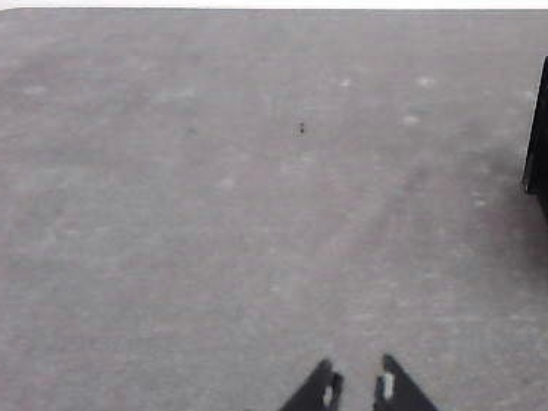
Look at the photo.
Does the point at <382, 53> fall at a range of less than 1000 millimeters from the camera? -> yes
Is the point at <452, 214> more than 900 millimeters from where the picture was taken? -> no
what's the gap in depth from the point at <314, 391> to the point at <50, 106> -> about 415 millimeters
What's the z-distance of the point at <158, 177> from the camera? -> about 424 millimeters
